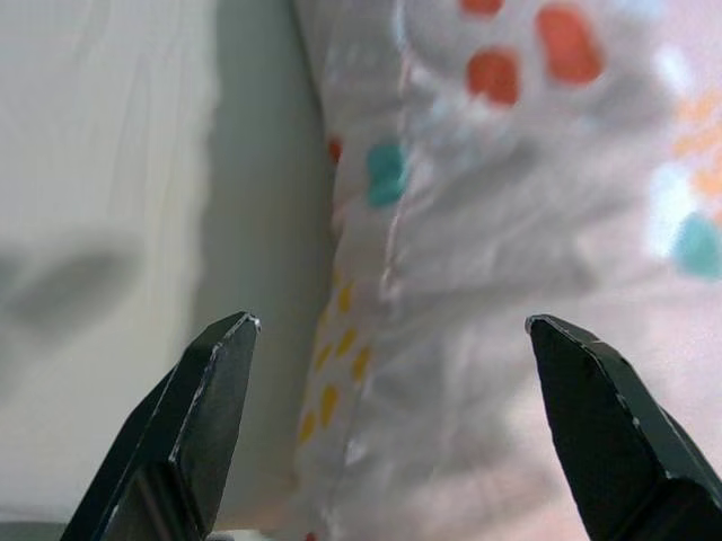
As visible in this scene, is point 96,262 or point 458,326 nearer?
point 458,326

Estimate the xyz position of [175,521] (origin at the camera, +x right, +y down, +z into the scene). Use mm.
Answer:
(-30, 40, 72)

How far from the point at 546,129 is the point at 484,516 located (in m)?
0.14

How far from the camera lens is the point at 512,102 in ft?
0.61

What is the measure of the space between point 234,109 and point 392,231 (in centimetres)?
15.8

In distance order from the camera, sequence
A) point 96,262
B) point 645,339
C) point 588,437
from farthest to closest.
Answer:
point 96,262
point 645,339
point 588,437

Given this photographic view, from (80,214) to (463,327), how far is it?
21.6 cm

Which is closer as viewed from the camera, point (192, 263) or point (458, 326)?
point (458, 326)

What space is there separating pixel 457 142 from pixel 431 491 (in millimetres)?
133

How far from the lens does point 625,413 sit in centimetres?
7.5

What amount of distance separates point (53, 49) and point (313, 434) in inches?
10.19

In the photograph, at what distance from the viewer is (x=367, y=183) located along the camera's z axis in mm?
211

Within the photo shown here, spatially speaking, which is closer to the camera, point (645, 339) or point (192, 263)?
point (645, 339)

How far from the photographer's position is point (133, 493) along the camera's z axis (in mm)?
63

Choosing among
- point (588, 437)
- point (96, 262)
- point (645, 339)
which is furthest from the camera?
point (96, 262)

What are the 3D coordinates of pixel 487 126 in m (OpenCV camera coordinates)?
(0.050, -0.057, 0.186)

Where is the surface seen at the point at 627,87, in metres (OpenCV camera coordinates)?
(0.106, -0.073, 0.184)

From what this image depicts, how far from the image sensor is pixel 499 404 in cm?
15.3

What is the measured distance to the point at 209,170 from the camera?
10.96 inches

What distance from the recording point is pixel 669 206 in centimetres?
17.0

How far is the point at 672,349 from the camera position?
0.518ft

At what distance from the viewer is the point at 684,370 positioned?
157 millimetres

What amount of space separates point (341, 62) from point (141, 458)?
219 mm
